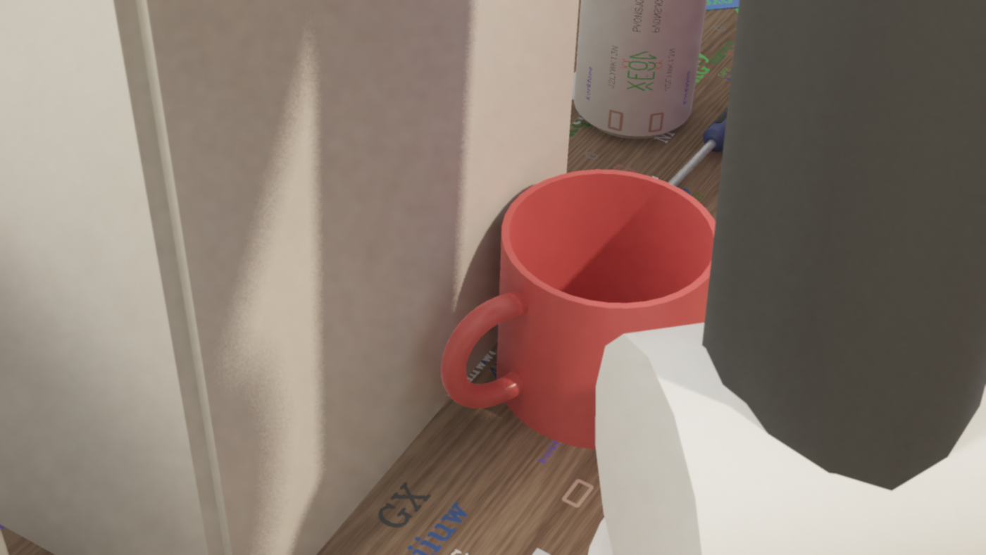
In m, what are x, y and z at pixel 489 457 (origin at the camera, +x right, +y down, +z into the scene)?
(-0.001, 0.075, 0.580)

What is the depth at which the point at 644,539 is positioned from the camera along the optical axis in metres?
0.444

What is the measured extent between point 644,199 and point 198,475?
24.3cm

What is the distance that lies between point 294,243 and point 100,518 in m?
0.135

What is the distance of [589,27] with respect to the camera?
0.724m

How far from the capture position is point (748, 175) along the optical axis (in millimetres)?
366

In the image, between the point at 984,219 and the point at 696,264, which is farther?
the point at 696,264

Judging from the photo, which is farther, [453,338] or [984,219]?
[453,338]

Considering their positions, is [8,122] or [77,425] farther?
[77,425]

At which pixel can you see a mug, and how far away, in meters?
[588,259], 0.629 meters

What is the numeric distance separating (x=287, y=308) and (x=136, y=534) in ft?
0.349

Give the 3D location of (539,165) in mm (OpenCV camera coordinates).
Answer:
(20, -48, 603)

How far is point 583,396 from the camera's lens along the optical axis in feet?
1.855

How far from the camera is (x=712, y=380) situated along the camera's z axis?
1.336ft

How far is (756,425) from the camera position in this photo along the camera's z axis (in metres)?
0.398

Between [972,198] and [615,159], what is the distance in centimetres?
40.3

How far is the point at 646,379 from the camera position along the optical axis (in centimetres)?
41.9

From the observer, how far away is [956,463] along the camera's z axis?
0.401m
